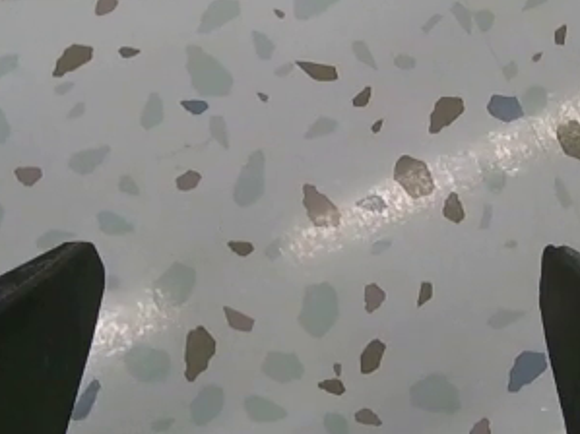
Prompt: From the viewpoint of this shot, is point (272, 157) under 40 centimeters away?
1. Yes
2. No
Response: 1

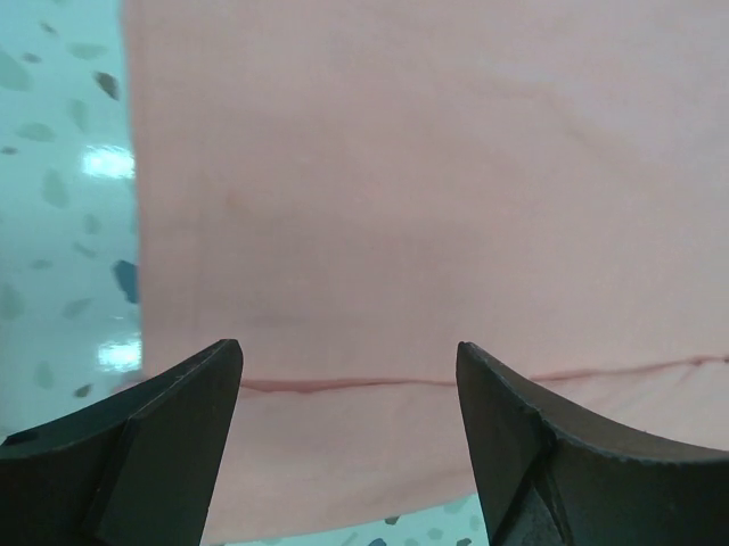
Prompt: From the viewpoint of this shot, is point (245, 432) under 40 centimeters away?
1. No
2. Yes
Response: 2

